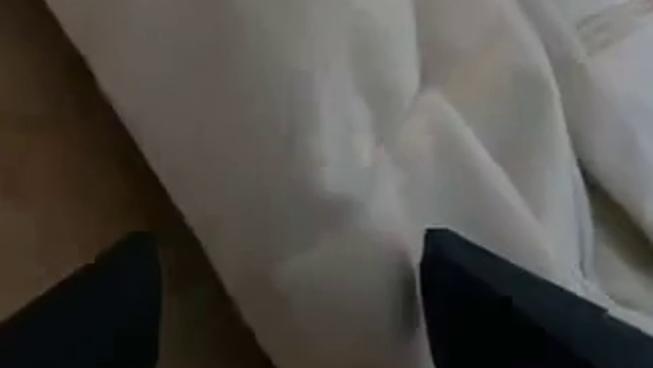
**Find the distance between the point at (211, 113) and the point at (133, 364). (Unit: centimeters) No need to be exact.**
6 centimeters.

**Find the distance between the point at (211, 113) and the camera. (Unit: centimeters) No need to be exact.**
13 centimeters.

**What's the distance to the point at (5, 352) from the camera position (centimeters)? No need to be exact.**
6 centimeters.

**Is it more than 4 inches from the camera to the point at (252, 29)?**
Yes.

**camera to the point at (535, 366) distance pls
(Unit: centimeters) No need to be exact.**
8 centimeters.

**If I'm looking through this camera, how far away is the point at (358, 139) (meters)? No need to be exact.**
0.13 meters.

